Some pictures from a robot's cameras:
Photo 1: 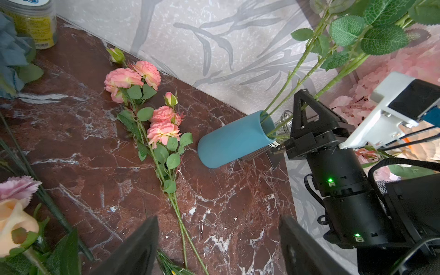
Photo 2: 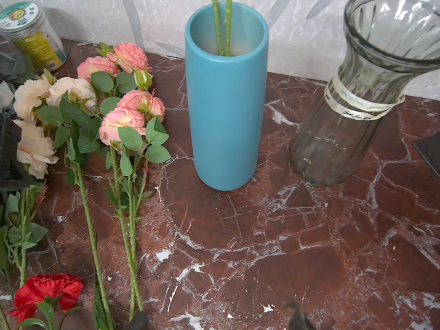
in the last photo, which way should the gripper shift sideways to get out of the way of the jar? left
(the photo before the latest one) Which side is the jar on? left
